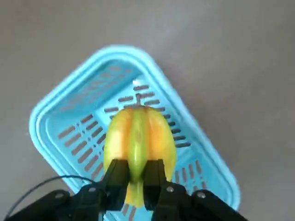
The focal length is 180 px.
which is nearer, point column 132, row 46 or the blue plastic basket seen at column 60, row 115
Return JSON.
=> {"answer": "blue plastic basket seen at column 60, row 115"}
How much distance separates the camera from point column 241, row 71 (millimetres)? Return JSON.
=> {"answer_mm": 386}
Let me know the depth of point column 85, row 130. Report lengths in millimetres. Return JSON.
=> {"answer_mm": 383}
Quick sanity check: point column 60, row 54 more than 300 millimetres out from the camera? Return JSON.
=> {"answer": true}
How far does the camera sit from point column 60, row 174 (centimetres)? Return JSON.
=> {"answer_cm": 29.8}
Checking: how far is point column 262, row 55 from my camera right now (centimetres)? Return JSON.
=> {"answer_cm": 37.3}
